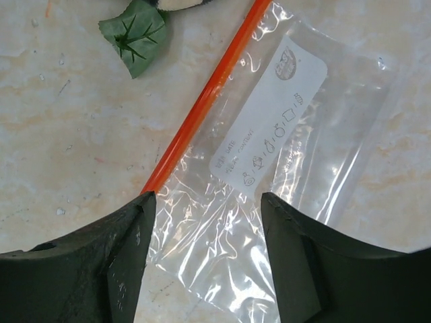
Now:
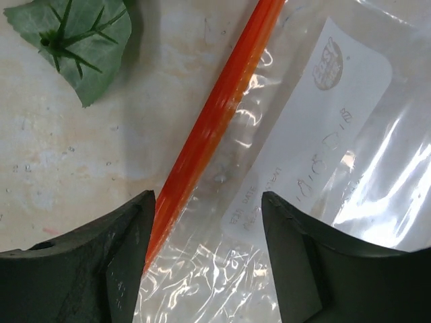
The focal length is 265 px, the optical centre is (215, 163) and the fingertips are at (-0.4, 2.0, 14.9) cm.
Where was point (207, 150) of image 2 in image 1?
[203, 114]
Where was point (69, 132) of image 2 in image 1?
[121, 95]
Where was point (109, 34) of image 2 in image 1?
[153, 38]
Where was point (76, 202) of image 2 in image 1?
[118, 141]
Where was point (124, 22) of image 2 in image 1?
[162, 31]
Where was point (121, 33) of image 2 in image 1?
[160, 38]
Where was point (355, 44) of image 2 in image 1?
[304, 52]
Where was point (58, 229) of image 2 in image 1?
[103, 158]
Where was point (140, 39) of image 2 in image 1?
[170, 42]
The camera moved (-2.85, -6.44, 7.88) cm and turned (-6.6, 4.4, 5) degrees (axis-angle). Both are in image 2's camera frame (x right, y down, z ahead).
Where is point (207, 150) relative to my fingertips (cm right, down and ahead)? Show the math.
In image 1: (203, 114)
Lens distortion: small
With the camera's turn undone = (203, 114) rotated by (6.6, -4.4, -5) degrees = (176, 83)
Disparity in y = 83 − 150 = -67 px
Pixels from centre = 83 − 163 = -80 px
Depth = (focal length × move down − pixels from centre × move ahead) / disparity = (265 × (-6.44) − (-80) × 7.88) / (-67) = (-1706.6 − (-630.4)) / (-67) = -1076.2 / (-67) = 16.1 cm
Right of the camera = (x − centre x) × depth / focal length = (207 − 215) × 16.1 / 265 = -0.5 cm
Down from the camera = (y − centre y) × depth / focal length = (150 − 163) × 16.1 / 265 = -0.8 cm
Offset = (right, down, depth) − fingertips = (-0.5, -0.8, 16.1) − (-0.4, 2.0, 14.9) = (-0.1, -2.8, 1.2) cm
If I closed now, would that point be between the fingertips? no
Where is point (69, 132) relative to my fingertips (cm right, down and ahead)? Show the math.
In image 1: (121, 95)
Lens distortion: small
With the camera's turn undone = (121, 95) rotated by (6.6, -4.4, -5) degrees = (86, 69)
Disparity in y = 69 − 132 = -63 px
Pixels from centre = 69 − 163 = -94 px
Depth = (focal length × move down − pixels from centre × move ahead) / disparity = (265 × (-6.44) − (-94) × 7.88) / (-63) = (-1706.6 − (-740.72)) / (-63) = -965.88 / (-63) = 15.3 cm
Right of the camera = (x − centre x) × depth / focal length = (69 − 215) × 15.3 / 265 = -8.4 cm
Down from the camera = (y − centre y) × depth / focal length = (132 − 163) × 15.3 / 265 = -1.8 cm
Offset = (right, down, depth) − fingertips = (-8.4, -1.8, 15.3) − (-0.4, 2.0, 14.9) = (-8.0, -3.8, 0.4) cm
If I closed now, would that point be between the fingertips? no
